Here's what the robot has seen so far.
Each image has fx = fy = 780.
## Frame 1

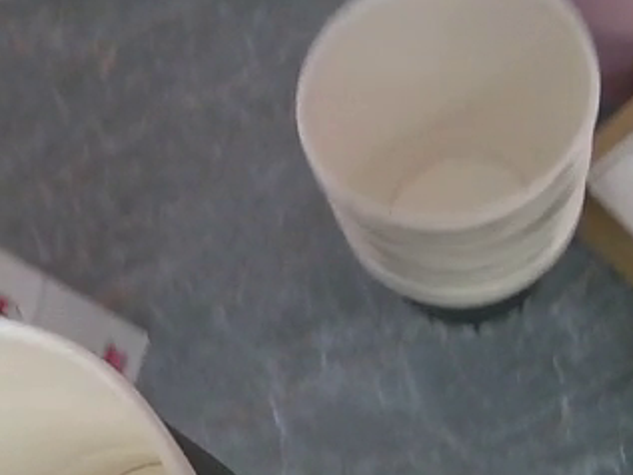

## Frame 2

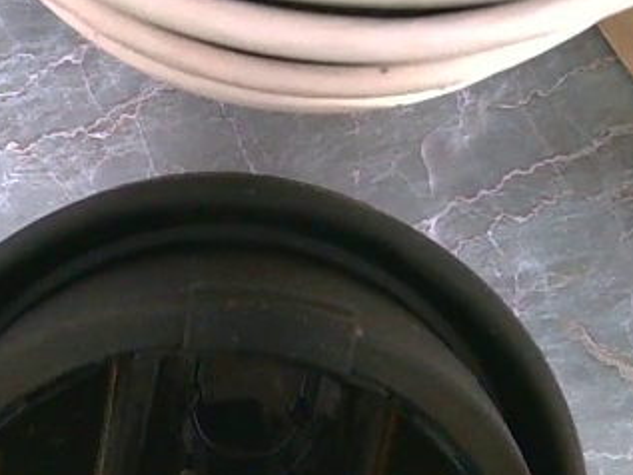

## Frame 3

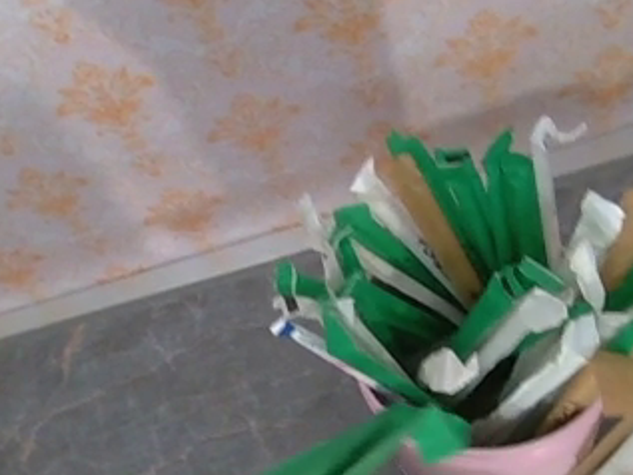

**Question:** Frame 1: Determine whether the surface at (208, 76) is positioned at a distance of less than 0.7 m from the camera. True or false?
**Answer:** true

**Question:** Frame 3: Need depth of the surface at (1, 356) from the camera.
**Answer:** 0.562 m

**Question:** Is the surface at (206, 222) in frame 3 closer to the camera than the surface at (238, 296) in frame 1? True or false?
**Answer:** false

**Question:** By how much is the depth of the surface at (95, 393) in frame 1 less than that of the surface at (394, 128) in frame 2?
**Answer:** 0.082 m

